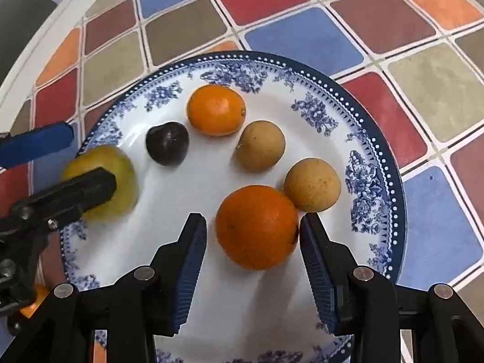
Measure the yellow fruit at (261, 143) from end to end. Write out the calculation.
Actual size ≈ 2.8 cm
Edges: (248, 171), (272, 123)
Size in the image = √((272 - 248)² + (171 - 123)²) = 54 px
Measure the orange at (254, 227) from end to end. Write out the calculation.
Actual size ≈ 3.4 cm
Edges: (216, 227), (297, 227)
Size in the image = 297 - 216 = 81 px
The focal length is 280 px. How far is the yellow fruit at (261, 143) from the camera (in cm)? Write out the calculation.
Depth = focal length × actual size / size in the image = 280 × 2.8 / 54 = 14.5 cm
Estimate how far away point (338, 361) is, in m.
0.101
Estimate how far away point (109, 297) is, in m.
0.068
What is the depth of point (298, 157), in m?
0.157
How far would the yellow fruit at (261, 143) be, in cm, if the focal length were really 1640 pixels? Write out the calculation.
Depth = focal length × actual size / size in the image = 1640 × 2.8 / 54 = 85.0 cm
